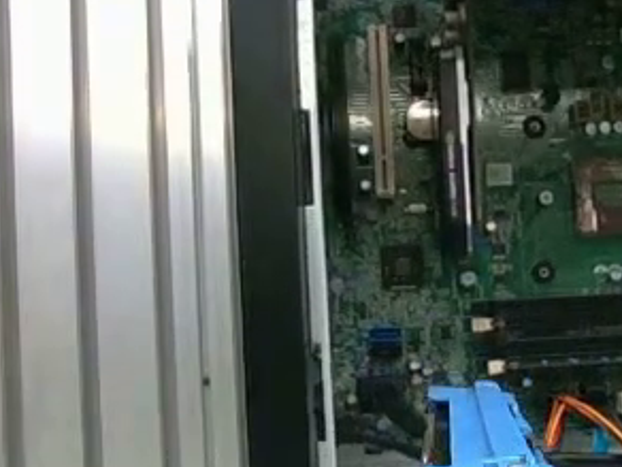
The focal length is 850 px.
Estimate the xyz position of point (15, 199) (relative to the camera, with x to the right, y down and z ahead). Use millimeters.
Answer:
(-151, -17, 467)

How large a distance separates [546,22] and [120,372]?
284 mm

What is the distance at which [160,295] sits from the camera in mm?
453

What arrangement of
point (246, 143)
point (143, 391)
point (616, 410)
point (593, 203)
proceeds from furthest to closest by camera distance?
point (143, 391)
point (593, 203)
point (616, 410)
point (246, 143)

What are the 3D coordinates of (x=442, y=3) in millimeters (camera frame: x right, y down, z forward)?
(68, -118, 436)

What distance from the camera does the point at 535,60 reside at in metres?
0.428

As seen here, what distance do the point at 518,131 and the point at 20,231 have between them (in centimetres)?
26.3

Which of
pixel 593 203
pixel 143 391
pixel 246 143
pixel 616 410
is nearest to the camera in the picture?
pixel 246 143

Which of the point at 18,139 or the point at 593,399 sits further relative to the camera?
the point at 18,139

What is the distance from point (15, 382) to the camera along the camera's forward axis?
458 mm

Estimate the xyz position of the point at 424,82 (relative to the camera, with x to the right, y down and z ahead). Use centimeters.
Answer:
(5.8, -7.6, 42.7)

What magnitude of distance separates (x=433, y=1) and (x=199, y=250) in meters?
0.177

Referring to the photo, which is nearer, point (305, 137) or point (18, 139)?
point (305, 137)

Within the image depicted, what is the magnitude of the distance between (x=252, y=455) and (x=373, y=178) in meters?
0.191

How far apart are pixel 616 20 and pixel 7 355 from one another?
0.360m

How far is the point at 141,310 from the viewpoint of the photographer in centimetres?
45.3

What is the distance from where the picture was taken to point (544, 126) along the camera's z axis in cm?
42.2

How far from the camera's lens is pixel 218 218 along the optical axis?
455mm

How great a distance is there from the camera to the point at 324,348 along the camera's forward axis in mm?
273

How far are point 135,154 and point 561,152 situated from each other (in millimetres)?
221

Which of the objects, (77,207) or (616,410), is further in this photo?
(77,207)

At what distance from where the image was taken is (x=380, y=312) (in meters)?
0.421

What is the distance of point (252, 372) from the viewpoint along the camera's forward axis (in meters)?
0.269
